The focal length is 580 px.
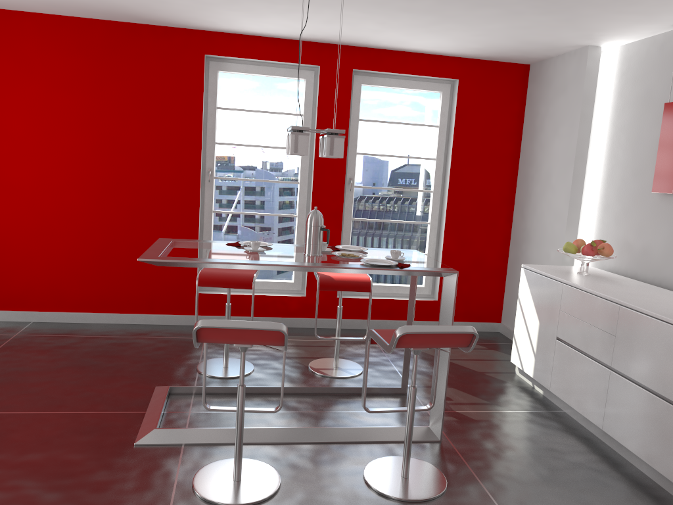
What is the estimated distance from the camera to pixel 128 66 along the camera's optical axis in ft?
16.2

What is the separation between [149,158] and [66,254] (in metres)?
1.11

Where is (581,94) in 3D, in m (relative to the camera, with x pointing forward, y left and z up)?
(4.63, -1.95, 1.26)

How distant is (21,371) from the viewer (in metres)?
3.97

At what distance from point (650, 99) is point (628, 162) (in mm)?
465

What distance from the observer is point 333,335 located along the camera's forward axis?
5.35m

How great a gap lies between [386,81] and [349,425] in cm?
326

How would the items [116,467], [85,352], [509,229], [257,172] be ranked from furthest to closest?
[509,229] > [257,172] > [85,352] > [116,467]

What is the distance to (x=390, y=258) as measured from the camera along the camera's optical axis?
11.2 ft

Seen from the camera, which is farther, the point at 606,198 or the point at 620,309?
the point at 606,198

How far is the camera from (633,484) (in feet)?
9.93

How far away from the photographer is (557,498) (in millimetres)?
2844

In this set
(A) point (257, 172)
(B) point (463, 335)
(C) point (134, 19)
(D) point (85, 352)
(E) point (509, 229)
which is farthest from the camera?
(E) point (509, 229)

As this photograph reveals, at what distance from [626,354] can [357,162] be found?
3.01 meters

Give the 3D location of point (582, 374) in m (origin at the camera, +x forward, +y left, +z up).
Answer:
(3.67, -1.55, -0.77)

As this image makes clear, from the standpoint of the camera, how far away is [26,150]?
16.1 ft

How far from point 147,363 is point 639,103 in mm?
4083

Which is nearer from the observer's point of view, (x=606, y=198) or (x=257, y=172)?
(x=606, y=198)

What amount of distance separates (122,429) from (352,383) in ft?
5.28

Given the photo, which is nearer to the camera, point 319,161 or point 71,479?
point 71,479

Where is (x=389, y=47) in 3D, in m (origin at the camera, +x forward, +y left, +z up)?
(5.17, -0.47, 1.82)

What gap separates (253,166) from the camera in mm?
5349

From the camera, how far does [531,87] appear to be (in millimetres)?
5452
